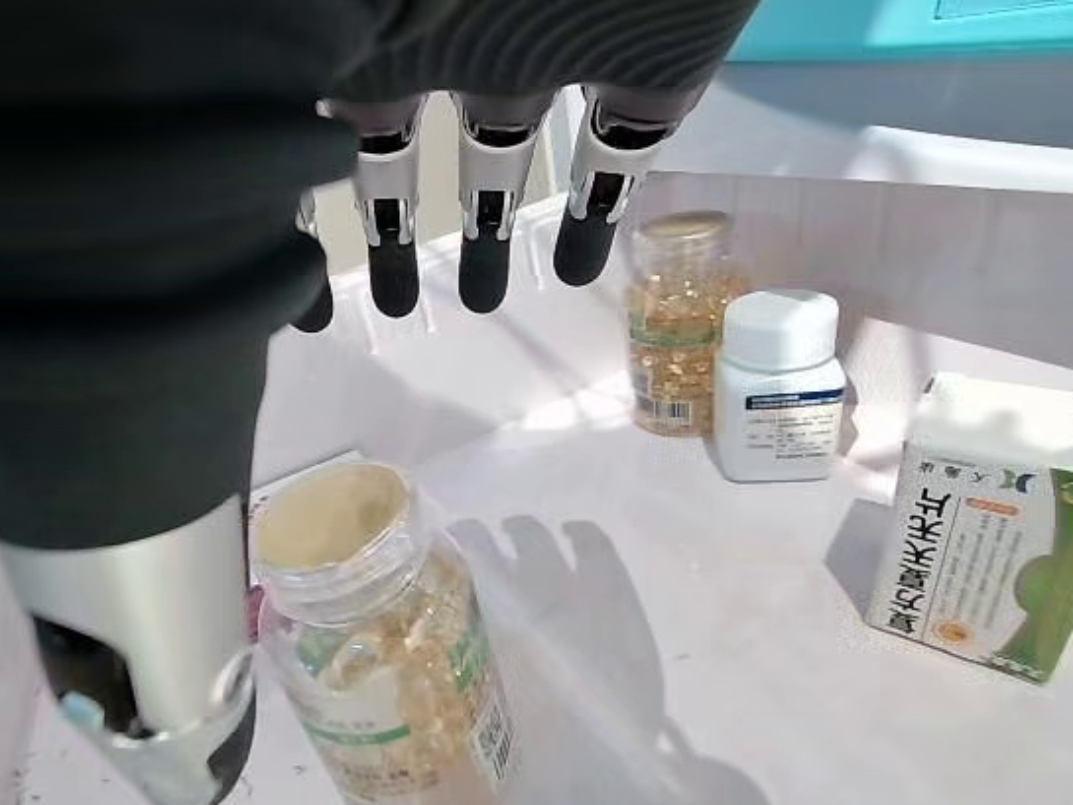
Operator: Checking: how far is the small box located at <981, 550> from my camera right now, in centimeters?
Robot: Close to 15.3 centimeters.
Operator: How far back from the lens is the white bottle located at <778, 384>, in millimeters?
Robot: Roughly 227 millimeters from the viewpoint.
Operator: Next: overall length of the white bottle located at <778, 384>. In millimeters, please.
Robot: close to 76 millimeters
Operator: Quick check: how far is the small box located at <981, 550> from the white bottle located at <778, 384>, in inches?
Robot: They're about 3.5 inches apart.
